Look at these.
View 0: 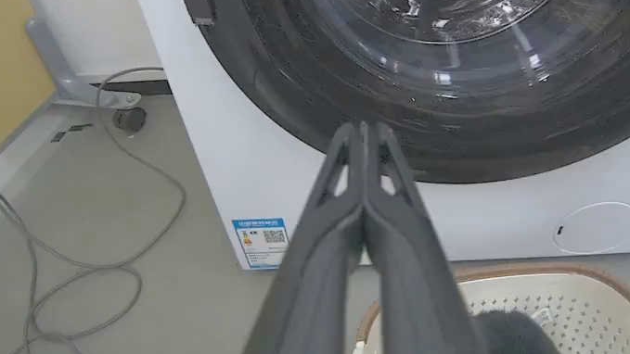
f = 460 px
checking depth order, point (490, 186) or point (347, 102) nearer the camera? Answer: point (347, 102)
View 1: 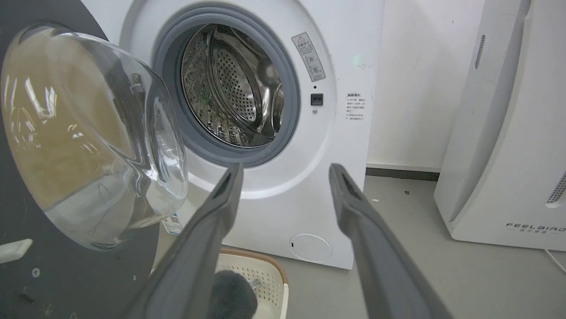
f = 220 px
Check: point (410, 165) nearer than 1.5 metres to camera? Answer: yes
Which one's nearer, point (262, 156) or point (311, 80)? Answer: point (311, 80)
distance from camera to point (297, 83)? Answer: 0.400 metres
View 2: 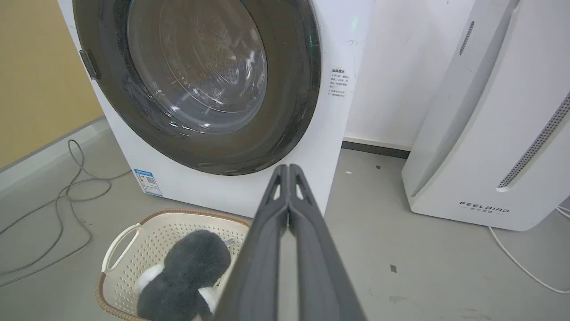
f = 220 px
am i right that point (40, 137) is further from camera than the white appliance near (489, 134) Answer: yes
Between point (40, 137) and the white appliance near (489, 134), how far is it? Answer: 1.532 metres
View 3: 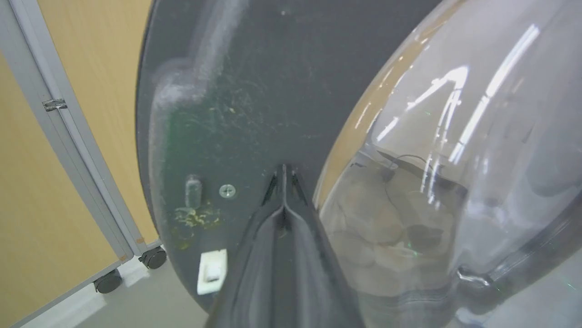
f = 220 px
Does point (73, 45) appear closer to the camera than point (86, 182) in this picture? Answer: yes
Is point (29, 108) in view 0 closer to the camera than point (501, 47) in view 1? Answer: no
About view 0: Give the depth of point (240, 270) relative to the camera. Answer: 0.752 metres
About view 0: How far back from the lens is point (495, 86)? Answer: 0.438 metres
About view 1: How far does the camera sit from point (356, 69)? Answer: 0.341 metres
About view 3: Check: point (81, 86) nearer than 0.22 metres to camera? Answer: no
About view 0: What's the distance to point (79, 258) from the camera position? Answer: 0.831 metres
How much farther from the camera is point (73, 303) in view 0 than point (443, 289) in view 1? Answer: 0.233 metres
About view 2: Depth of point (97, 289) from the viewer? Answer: 0.389 metres
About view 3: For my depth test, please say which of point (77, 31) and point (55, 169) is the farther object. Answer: point (55, 169)
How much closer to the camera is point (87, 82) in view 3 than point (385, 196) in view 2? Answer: 0.377 metres
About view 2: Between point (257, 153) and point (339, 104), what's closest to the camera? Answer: point (339, 104)
